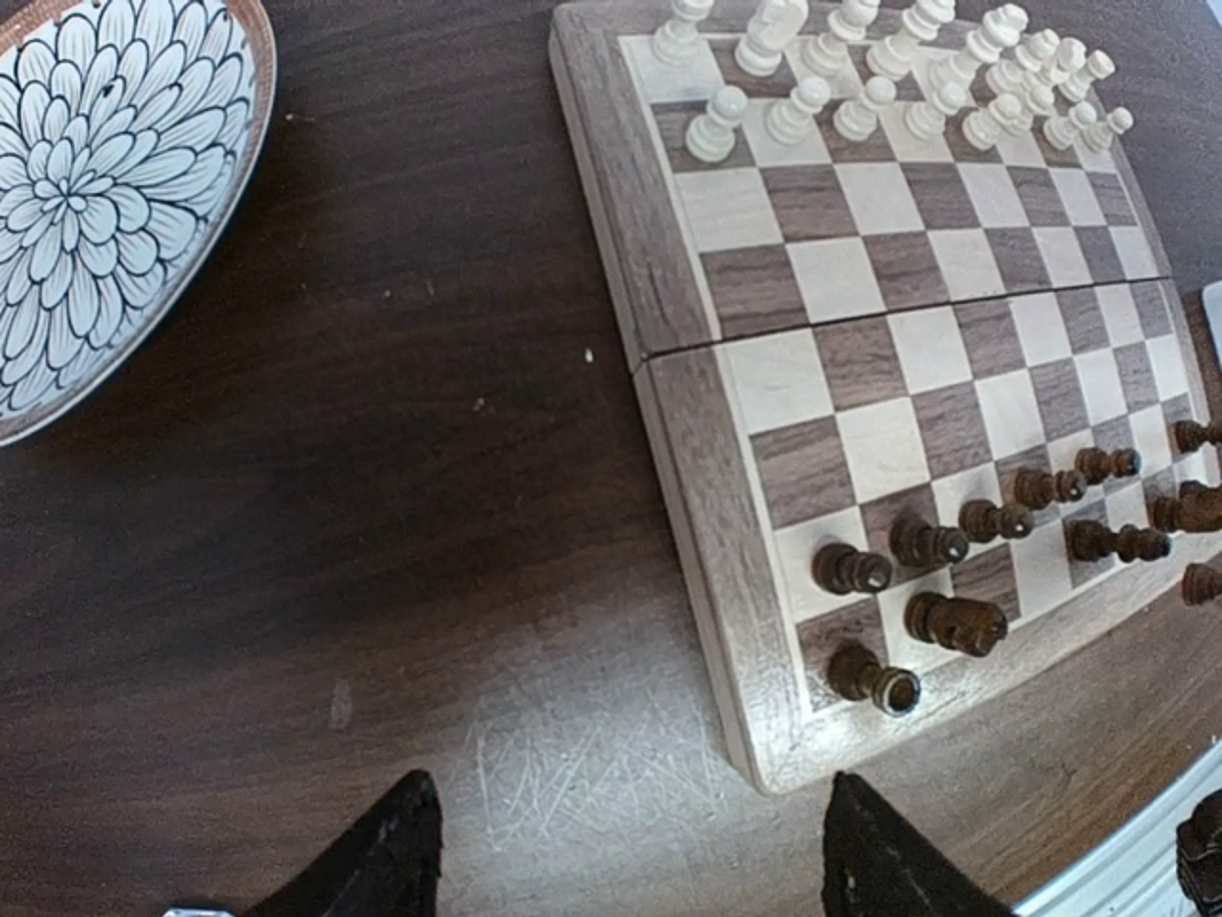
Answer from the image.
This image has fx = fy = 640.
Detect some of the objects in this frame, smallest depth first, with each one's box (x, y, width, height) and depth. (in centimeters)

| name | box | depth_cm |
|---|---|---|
| dark brown chess piece | [905, 592, 103, 65] | 16.4 |
| dark brown chess piece | [811, 543, 83, 53] | 17.6 |
| white chess piece | [735, 0, 75, 76] | 17.6 |
| dark brown chess piece | [827, 642, 93, 74] | 18.2 |
| white chess piece | [685, 86, 62, 78] | 18.8 |
| white chess piece | [651, 0, 63, 67] | 18.9 |
| white chess piece | [766, 75, 65, 70] | 19.3 |
| dark brown chess piece | [959, 501, 76, 43] | 19.4 |
| wooden chessboard | [552, 0, 666, 791] | 19.7 |
| white chess piece | [832, 76, 65, 67] | 19.9 |
| white chess piece | [802, 0, 78, 78] | 19.9 |
| dark brown chess piece | [1014, 470, 74, 40] | 20.0 |
| white chess piece | [867, 0, 90, 82] | 20.3 |
| dark brown chess piece | [1075, 447, 67, 38] | 20.5 |
| dark brown chess piece | [1069, 520, 103, 44] | 20.6 |
| white chess piece | [905, 82, 63, 59] | 20.6 |
| white chess piece | [1060, 50, 57, 53] | 21.0 |
| white chess piece | [1044, 103, 54, 48] | 22.1 |
| white chess piece | [1083, 107, 51, 46] | 22.8 |

